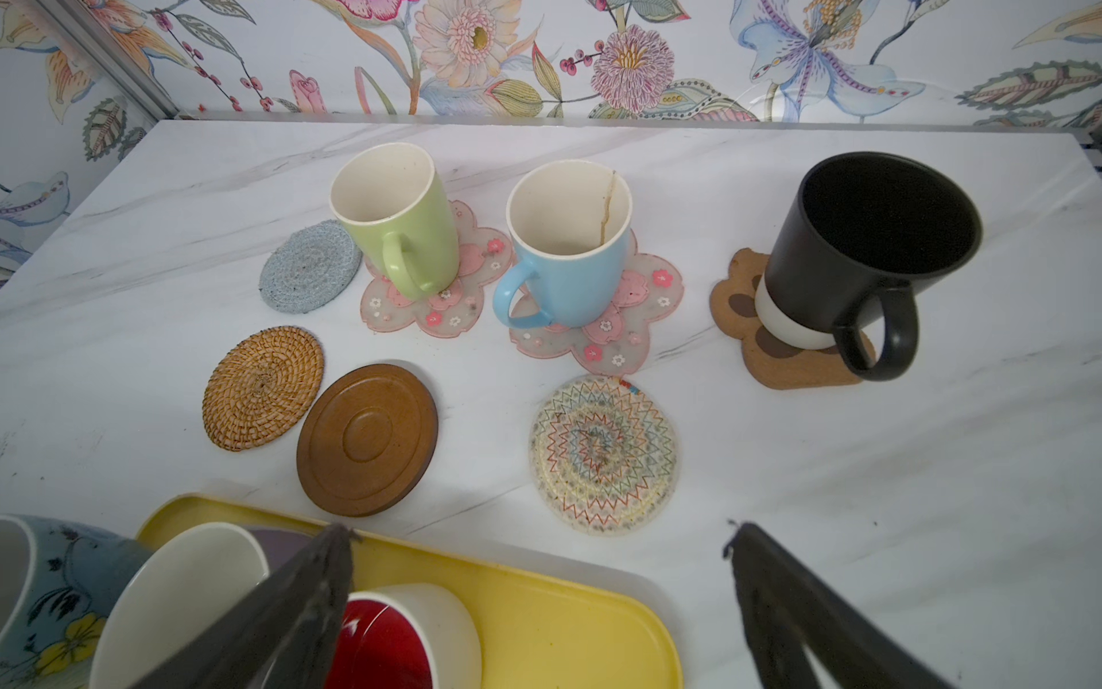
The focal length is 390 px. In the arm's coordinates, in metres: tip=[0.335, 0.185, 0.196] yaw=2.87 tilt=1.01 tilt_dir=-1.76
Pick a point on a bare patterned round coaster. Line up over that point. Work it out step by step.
Bare patterned round coaster: at (601, 449)
Spot straight below the gripper: (570, 562)
Gap right in the image ≈ 0.026 m
Gap up in the image ≈ 0.064 m
Image right, in the arm's axes = (cos(yaw), sin(yaw)) = (cos(2.87), sin(2.87)) = (-0.963, 0.268)
Image up, in the arm's axes = (-sin(yaw), cos(yaw)) = (-0.268, -0.963)
Move = gap right × image right + gap up × image up = 0.026 × (-0.963, 0.268) + 0.064 × (-0.268, -0.963) = (-0.042, -0.055) m
New position = tip + move = (0.335, 0.185) + (-0.042, -0.055) = (0.293, 0.130) m
Distance to move = √((-0.042)² + (-0.055)²) = 0.069 m
Lined up already (within 0.02 m)? 0.069 ≥ 0.02, so no
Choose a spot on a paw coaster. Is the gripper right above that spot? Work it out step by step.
Paw coaster: at (730, 299)
Spot straight below the gripper: (570, 562)
Gap right in the image ≈ 0.141 m
Gap up in the image ≈ 0.174 m
Image right, in the arm's axes = (cos(yaw), sin(yaw)) = (cos(2.87), sin(2.87)) = (-0.963, 0.268)
Image up, in the arm's axes = (-sin(yaw), cos(yaw)) = (-0.268, -0.963)
Move = gap right × image right + gap up × image up = 0.141 × (-0.963, 0.268) + 0.174 × (-0.268, -0.963) = (-0.182, -0.130) m
New position = tip + move = (0.335, 0.185) + (-0.182, -0.130) = (0.153, 0.055) m
Distance to move = √((-0.182)² + (-0.130)²) = 0.224 m
Lined up (within 0.02 m)? 0.224 ≥ 0.02, so no
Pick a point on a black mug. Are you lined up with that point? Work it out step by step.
Black mug: at (864, 239)
Spot straight below the gripper: (570, 562)
Gap right in the image ≈ 0.216 m
Gap up in the image ≈ 0.178 m
Image right, in the arm's axes = (cos(yaw), sin(yaw)) = (cos(2.87), sin(2.87)) = (-0.963, 0.268)
Image up, in the arm's axes = (-sin(yaw), cos(yaw)) = (-0.268, -0.963)
Move = gap right × image right + gap up × image up = 0.216 × (-0.963, 0.268) + 0.178 × (-0.268, -0.963) = (-0.256, -0.114) m
New position = tip + move = (0.335, 0.185) + (-0.256, -0.114) = (0.079, 0.071) m
Distance to move = √((-0.256)² + (-0.114)²) = 0.280 m
Lined up (within 0.02 m)? 0.280 ≥ 0.02, so no
